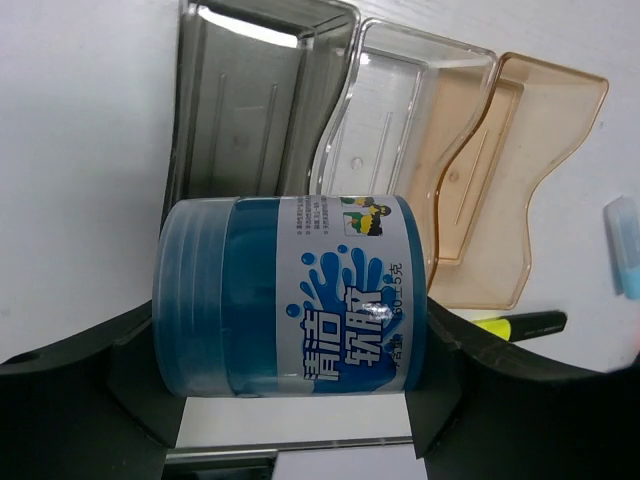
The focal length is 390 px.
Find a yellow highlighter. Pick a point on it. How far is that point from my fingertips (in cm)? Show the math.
Where the fingertips would meet: pixel (298, 288), depth ~ 14.9 cm
Yellow highlighter: pixel (525, 325), depth ~ 37.4 cm
Forward = object depth - fingertip depth = 37.4 - 14.9 = 22.5 cm
Right of the fingertips ~ 21.0 cm
Down from the fingertips ~ 6.2 cm
Distance = sqrt(forward**2 + right**2 + down**2) = sqrt(22.5**2 + 21.0**2 + 6.2**2) = 31.4 cm
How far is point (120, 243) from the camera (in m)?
0.263
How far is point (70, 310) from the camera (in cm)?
27.3
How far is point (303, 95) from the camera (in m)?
0.254
